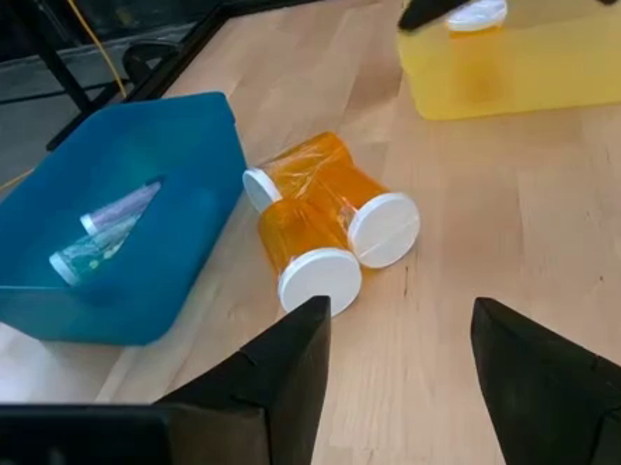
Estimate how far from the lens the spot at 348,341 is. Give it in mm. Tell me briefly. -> Its depth is about 242 millimeters.
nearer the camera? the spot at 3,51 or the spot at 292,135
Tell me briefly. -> That would be the spot at 292,135.
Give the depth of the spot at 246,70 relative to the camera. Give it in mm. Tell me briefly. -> About 553 millimeters.
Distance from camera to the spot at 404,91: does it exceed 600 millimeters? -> No
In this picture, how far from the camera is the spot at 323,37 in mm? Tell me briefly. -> The spot at 323,37 sits about 560 millimeters away.
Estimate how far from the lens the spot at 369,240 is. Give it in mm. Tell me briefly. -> 255 millimeters from the camera.
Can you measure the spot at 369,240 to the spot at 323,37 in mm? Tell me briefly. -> I get 391 millimeters.
